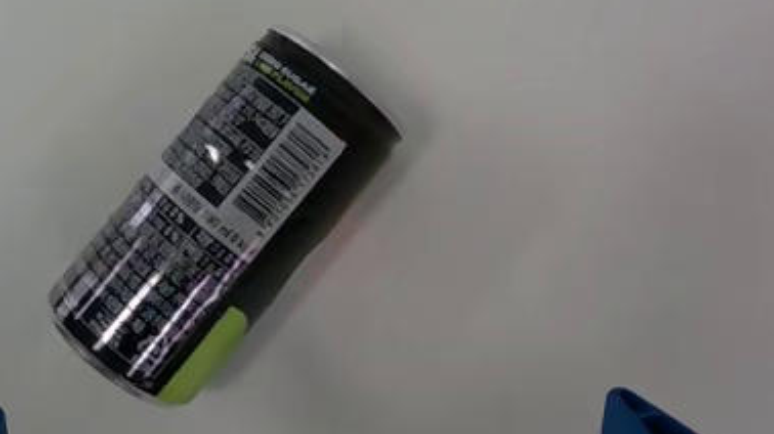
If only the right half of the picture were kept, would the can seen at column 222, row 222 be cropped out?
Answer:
yes
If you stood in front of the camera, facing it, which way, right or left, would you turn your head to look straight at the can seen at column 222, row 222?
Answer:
right
